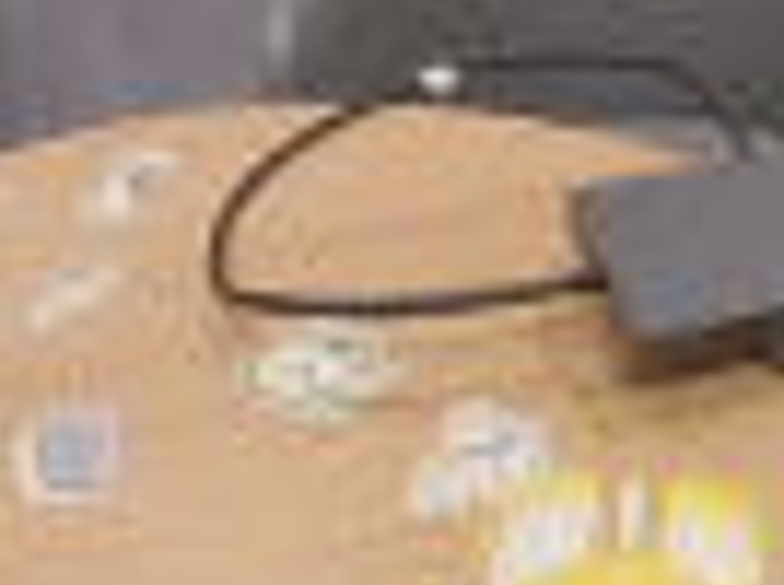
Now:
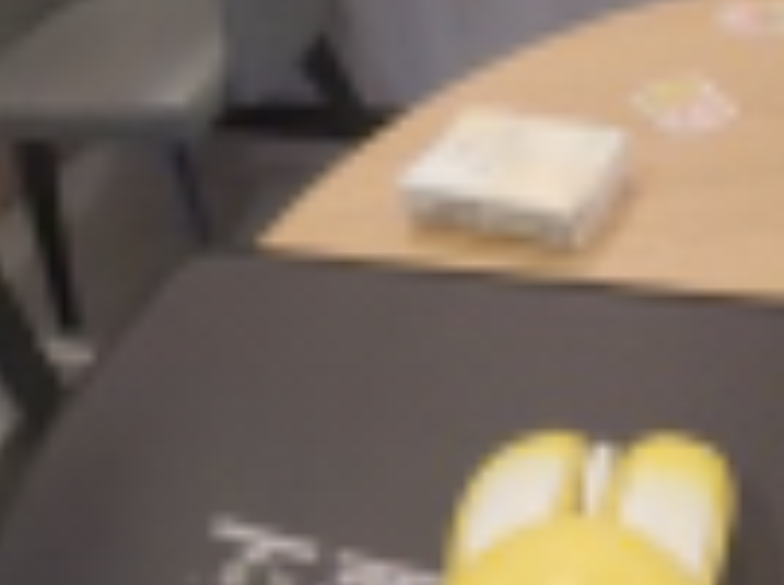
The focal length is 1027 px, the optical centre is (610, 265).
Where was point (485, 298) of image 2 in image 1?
out of view
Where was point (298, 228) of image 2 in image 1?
out of view
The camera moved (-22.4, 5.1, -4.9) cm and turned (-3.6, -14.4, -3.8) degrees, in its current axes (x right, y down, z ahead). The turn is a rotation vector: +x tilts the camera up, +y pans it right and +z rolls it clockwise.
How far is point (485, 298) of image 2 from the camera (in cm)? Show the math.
In image 1: out of view, so can't triangulate
Estimated depth: about 30.9 cm
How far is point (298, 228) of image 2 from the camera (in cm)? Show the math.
In image 1: out of view, so can't triangulate
Estimated depth: about 35.3 cm
